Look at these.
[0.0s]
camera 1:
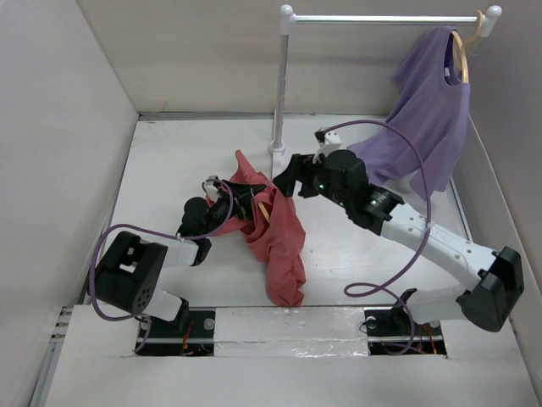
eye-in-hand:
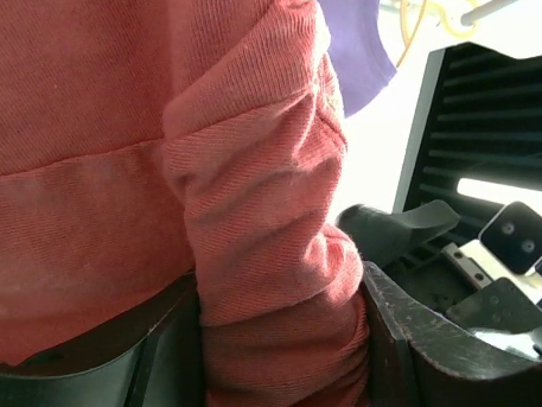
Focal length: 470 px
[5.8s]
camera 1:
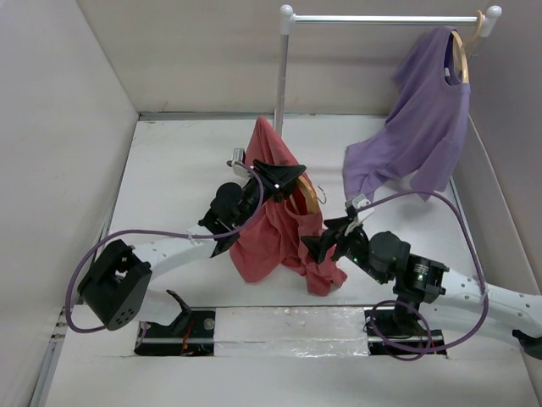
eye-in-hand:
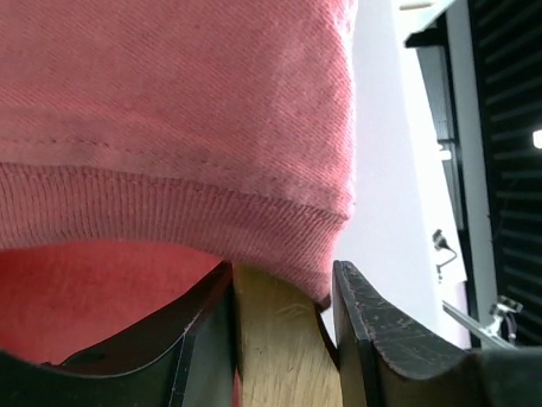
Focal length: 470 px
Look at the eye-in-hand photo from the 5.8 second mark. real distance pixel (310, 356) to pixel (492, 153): 400.7 centimetres.
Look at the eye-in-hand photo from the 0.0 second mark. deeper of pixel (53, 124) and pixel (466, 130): Pixel (466, 130).
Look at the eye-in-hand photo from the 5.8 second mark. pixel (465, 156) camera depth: 382.5 centimetres.
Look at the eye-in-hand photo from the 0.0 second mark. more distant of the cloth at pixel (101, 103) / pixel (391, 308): The cloth at pixel (101, 103).
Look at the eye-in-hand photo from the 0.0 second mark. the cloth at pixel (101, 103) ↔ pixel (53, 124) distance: 1.5 centimetres.
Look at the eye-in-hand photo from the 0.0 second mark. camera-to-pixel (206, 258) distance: 10.6 centimetres.
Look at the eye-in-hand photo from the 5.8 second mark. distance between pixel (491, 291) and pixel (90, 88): 423.5 centimetres.
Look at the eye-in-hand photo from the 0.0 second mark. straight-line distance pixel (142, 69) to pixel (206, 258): 6.8 centimetres.
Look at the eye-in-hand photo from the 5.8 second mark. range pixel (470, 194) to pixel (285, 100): 407.8 centimetres.
